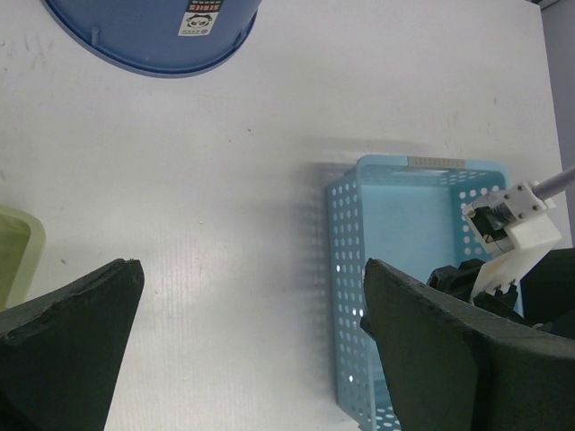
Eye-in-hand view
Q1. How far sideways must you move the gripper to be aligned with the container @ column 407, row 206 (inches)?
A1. 8.1 inches to the right

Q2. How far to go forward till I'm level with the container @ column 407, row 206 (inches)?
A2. About 10.5 inches

